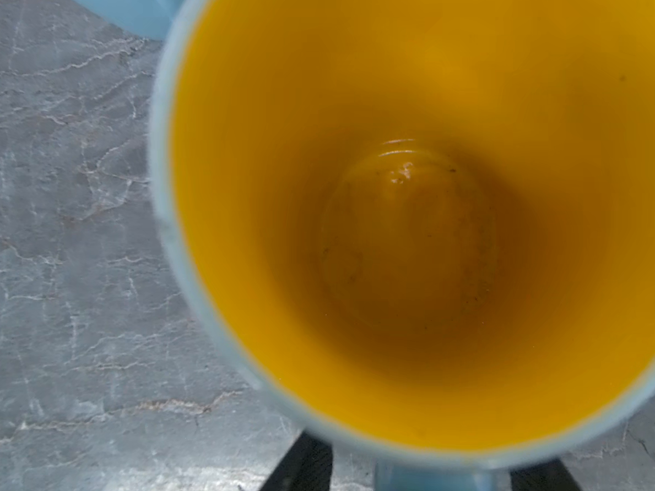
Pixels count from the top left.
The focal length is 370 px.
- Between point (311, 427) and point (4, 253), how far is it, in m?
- Approx. 0.185m.
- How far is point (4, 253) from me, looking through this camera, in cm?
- Approx. 18.5cm.
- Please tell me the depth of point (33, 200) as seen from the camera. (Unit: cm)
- Approx. 18.6cm.
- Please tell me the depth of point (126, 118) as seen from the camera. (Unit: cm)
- Approx. 18.6cm.
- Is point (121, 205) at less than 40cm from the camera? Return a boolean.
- True
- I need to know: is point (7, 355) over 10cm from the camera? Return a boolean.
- True
